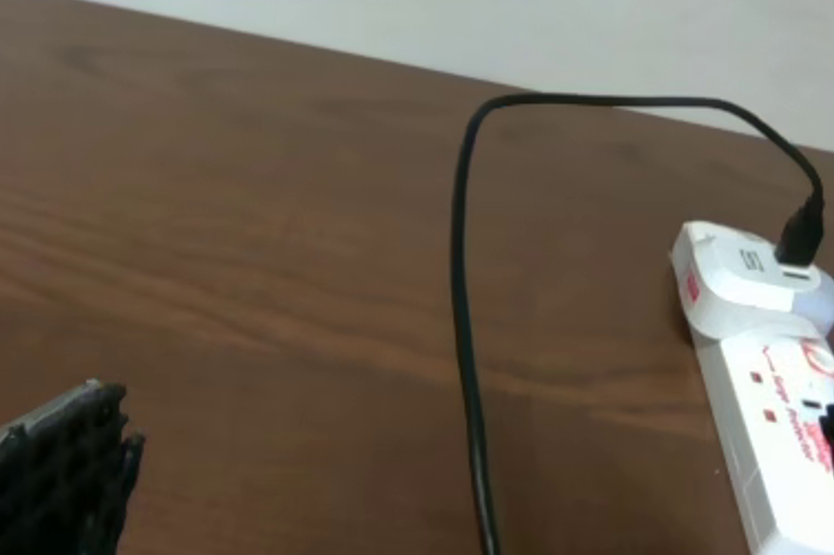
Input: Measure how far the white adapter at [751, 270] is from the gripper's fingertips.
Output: around 28.1cm
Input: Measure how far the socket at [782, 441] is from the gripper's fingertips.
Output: around 24.9cm
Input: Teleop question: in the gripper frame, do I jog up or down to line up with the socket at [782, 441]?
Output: down
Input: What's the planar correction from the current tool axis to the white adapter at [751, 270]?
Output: right by 13.5cm / down by 10.8cm
